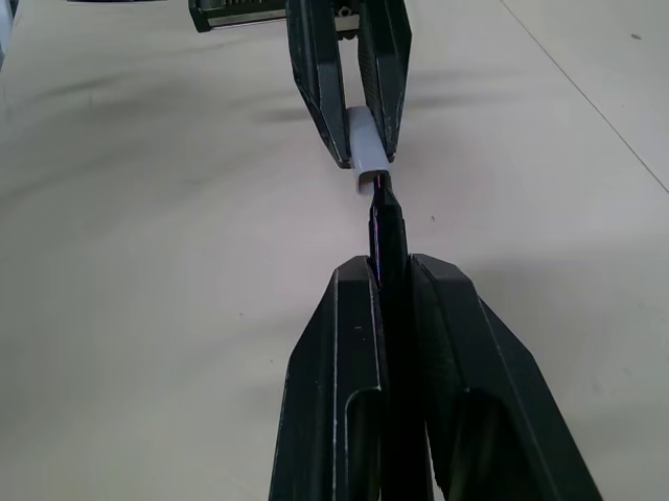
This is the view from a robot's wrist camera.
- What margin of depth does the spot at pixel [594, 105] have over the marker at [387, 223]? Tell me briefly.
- The spot at pixel [594, 105] is farther by 19.8 centimeters.
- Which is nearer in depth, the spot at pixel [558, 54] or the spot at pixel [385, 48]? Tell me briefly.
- That would be the spot at pixel [385, 48].
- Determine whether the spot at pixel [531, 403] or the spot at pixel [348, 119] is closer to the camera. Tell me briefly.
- The spot at pixel [531, 403].
